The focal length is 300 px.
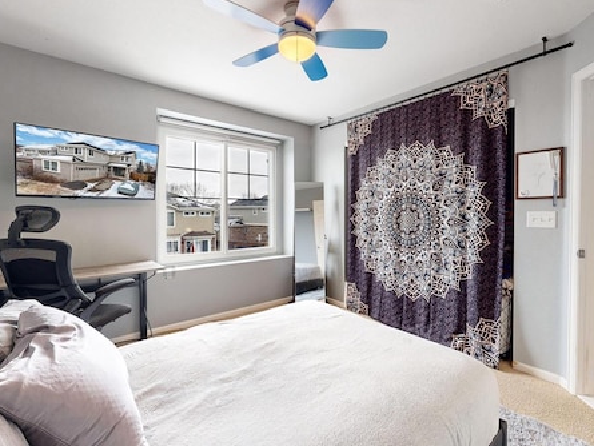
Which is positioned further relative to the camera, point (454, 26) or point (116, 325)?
point (116, 325)

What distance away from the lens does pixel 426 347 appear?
4.61 feet

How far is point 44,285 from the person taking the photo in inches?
75.6

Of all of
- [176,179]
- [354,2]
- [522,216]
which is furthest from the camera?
[176,179]

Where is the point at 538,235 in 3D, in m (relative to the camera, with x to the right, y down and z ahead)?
(1.85, 0.09, 2.15)

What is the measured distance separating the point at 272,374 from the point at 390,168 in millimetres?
2460

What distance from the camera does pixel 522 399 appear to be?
6.36 ft

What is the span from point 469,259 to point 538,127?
115cm

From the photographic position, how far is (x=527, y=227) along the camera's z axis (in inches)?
86.7

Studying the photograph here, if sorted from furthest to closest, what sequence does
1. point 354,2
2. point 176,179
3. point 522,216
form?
1. point 176,179
2. point 522,216
3. point 354,2

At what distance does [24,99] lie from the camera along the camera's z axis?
2.51 metres

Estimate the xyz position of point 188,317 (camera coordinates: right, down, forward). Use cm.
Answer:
(-114, 101, 333)

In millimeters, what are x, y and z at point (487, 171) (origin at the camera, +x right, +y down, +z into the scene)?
(1602, -431, 2364)

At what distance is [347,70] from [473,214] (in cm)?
167

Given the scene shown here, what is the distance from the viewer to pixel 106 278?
276cm

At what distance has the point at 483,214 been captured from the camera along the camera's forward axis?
239 centimetres

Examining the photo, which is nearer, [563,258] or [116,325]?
[563,258]

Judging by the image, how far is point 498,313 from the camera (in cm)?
233

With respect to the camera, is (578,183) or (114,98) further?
(114,98)

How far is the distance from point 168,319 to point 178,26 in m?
2.65

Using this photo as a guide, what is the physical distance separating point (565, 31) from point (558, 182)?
106 cm

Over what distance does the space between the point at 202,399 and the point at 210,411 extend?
78 millimetres

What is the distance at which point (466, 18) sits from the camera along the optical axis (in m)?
1.85
